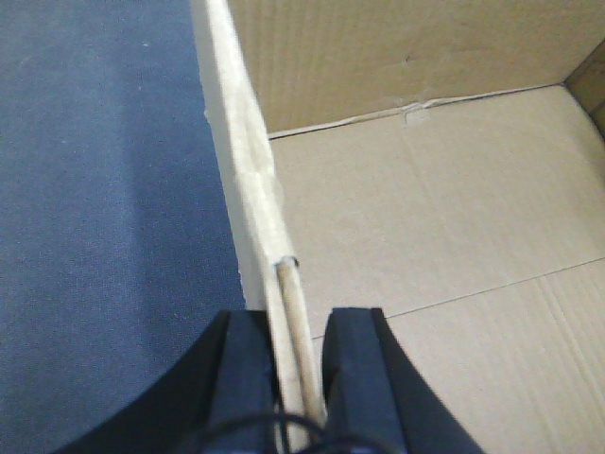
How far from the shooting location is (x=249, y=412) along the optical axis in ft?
0.24

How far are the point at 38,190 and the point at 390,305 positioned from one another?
0.37 metres

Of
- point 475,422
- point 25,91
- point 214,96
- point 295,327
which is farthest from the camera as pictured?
point 25,91

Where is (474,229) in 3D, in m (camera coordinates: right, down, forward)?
(0.126, 0.016, 0.325)

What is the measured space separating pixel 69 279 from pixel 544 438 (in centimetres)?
38.3

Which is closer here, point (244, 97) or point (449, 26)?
point (244, 97)

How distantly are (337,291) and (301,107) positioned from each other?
12.8cm

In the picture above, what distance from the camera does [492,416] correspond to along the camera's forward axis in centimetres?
27.1

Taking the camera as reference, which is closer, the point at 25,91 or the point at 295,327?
the point at 295,327

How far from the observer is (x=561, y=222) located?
0.33m

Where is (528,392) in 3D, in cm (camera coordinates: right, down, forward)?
(14.1, 11.0, 28.1)

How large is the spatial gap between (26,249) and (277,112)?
280 millimetres

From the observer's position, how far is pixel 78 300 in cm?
41.6

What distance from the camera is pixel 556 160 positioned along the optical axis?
13.99 inches

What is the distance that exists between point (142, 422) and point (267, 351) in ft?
0.09

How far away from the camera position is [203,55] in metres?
0.14

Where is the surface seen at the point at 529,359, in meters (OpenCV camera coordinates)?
(0.146, 0.093, 0.289)

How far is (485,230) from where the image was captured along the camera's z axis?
1.068ft

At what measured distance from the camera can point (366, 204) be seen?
1.066 ft

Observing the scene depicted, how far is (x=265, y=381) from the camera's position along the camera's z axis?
80 millimetres

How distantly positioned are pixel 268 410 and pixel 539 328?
0.28 meters

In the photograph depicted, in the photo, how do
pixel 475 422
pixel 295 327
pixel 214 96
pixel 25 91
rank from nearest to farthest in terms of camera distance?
pixel 295 327 < pixel 214 96 < pixel 475 422 < pixel 25 91

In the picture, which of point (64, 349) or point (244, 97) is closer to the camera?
point (244, 97)
